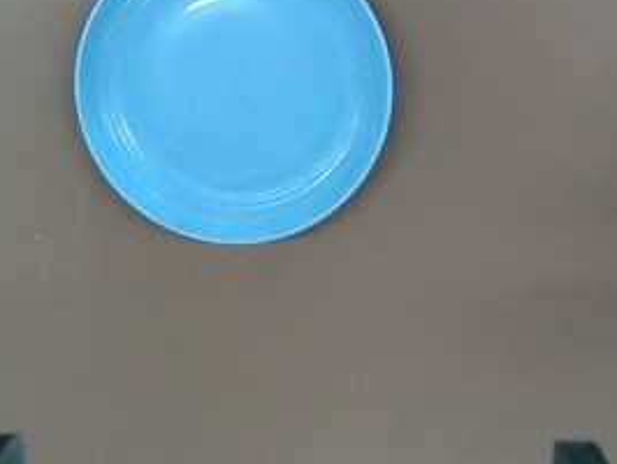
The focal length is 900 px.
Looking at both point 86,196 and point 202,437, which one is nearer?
point 86,196

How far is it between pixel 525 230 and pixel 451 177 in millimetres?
62

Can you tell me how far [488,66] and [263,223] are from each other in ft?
0.583

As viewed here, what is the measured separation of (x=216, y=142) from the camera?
1.917 ft

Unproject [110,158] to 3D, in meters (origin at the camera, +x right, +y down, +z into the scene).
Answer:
(-0.127, -0.048, 0.582)

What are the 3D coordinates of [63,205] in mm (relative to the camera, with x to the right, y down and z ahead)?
(-163, -19, 609)

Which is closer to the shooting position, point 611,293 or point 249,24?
point 249,24

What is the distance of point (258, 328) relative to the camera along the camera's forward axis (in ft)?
2.049

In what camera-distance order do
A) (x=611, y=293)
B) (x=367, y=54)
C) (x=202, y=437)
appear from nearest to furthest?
(x=367, y=54) → (x=611, y=293) → (x=202, y=437)

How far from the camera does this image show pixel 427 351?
0.622m

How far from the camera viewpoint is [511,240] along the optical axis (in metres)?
0.598

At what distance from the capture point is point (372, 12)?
1.789 feet

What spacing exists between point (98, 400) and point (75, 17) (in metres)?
0.263

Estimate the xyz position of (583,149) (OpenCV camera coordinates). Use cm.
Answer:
(18.1, -5.4, 57.9)

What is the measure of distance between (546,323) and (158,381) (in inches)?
10.57

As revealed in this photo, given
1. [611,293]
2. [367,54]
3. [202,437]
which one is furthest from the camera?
[202,437]

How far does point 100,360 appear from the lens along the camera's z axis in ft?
2.091

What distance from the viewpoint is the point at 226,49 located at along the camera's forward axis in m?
0.569

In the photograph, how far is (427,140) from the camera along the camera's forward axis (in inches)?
22.96

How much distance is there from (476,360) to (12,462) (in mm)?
499

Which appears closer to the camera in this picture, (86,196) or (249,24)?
(249,24)

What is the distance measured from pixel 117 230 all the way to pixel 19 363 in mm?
119

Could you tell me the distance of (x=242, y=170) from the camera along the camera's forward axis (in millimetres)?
587
